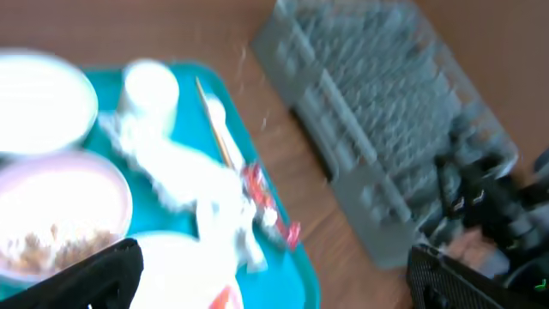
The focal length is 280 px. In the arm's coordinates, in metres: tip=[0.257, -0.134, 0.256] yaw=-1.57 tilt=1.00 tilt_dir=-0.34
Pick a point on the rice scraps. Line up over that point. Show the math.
Rice scraps: at (39, 249)
Where the gripper would land: (164, 279)
Offset right in the picture ~ -0.115 m
Offset up in the picture ~ 0.021 m
Picture right, in the arm's axes = (cos(yaw), sin(yaw)) = (cos(-1.57), sin(-1.57)) = (0.001, -1.000)
Picture up, in the arm's axes = (-sin(yaw), cos(yaw)) = (1.000, 0.001)
Move = offset right * picture right + offset up * picture up = -0.115 * (0.001, -1.000) + 0.021 * (1.000, 0.001) = (0.021, 0.115) m
New position = tip + move = (0.257, -0.134) + (0.021, 0.115) = (0.278, -0.019) m
Length of the move = sqrt(0.021**2 + 0.115**2) = 0.117 m
Lined up to begin with (within 0.02 m)? 0.117 >= 0.02, so no
